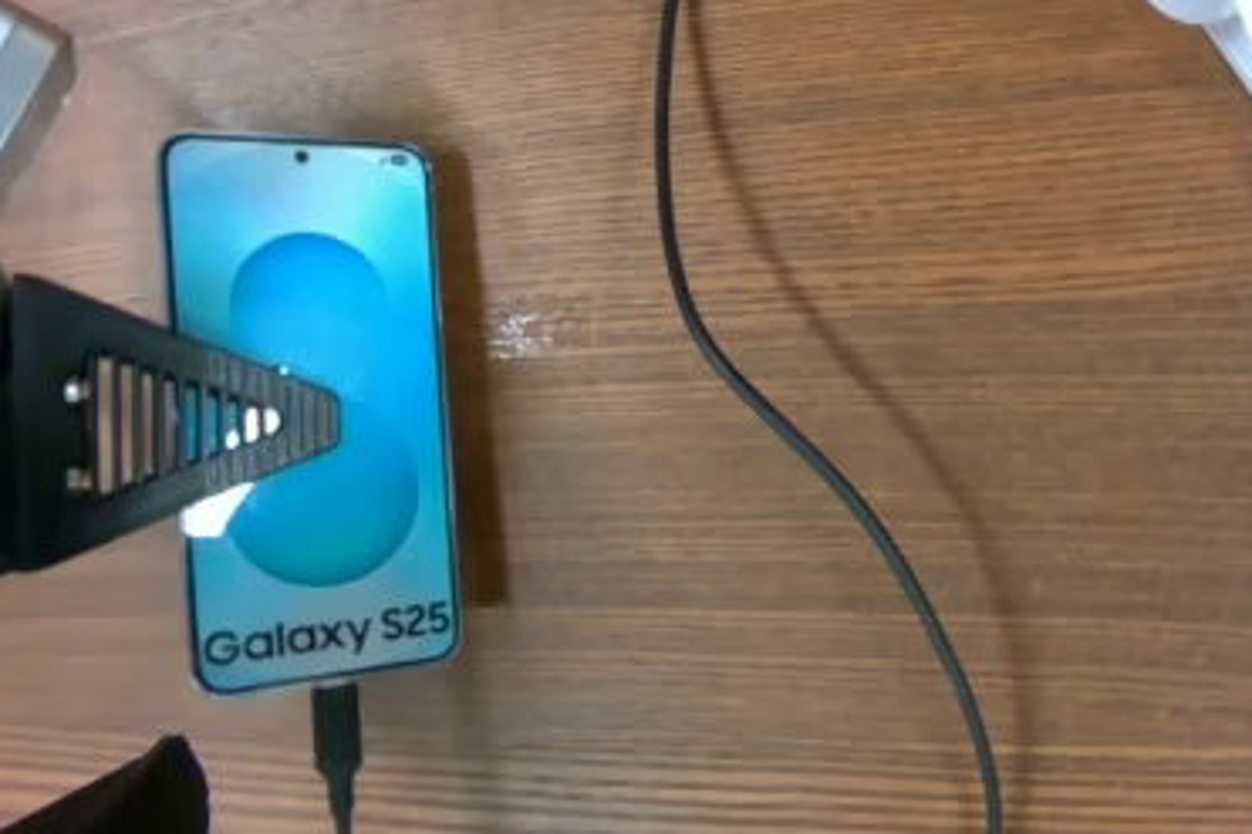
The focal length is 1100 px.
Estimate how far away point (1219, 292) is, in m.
0.275
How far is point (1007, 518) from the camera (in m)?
0.289
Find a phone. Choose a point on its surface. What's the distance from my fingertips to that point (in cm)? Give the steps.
Where the fingertips would meet: at (729, 814), depth ≈ 9.5 cm
Phone: at (305, 275), depth ≈ 29.8 cm
Forward = object depth - fingertip depth = 29.8 - 9.5 = 20.3 cm
Right of the fingertips ≈ -11.6 cm
Down from the fingertips ≈ -7.2 cm
Distance = √(forward² + right² + down²) = √(20.3² + (-11.6)² + (-7.2)²) = 24.5 cm
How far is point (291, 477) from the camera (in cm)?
29.6
